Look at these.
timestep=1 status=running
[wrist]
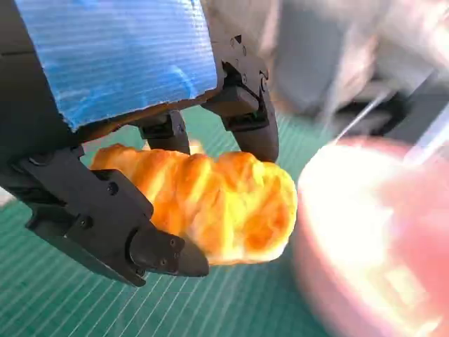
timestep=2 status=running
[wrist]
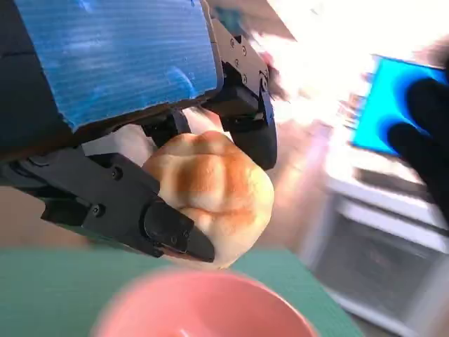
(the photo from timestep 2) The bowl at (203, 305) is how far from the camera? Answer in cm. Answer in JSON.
{"estimate_cm": 29.2}
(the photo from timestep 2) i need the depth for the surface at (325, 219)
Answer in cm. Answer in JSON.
{"estimate_cm": 104.1}
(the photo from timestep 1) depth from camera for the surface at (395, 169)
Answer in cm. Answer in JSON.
{"estimate_cm": 26.1}
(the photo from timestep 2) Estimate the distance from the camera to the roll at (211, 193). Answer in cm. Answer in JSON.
{"estimate_cm": 12.5}
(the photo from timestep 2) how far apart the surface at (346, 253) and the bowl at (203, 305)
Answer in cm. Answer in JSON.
{"estimate_cm": 90.4}
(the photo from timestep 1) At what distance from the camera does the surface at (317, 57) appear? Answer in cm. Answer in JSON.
{"estimate_cm": 92.3}
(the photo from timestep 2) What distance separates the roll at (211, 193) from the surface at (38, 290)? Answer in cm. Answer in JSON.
{"estimate_cm": 32.2}
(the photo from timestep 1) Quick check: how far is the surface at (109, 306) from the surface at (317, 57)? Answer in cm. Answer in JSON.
{"estimate_cm": 95.9}
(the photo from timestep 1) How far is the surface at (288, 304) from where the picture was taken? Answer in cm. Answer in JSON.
{"estimate_cm": 22.6}
